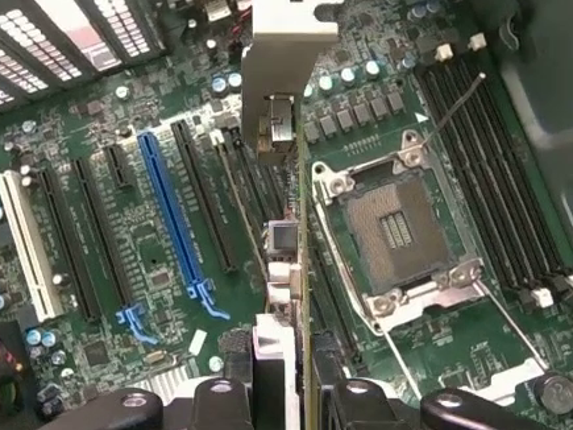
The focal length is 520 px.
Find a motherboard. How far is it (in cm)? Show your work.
Position in the image: (136, 191)
Edges: (38, 378), (536, 169)
Size in pixels = √((536 − 38)² + (378 − 169)²) = 540 px
True size ≈ 30.7 cm
Distance = focal length × true size / size in pixels = 520 × 30.7 / 540 = 29.6 cm
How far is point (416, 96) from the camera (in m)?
0.303
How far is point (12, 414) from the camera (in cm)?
25.5
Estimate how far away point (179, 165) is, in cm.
29.9
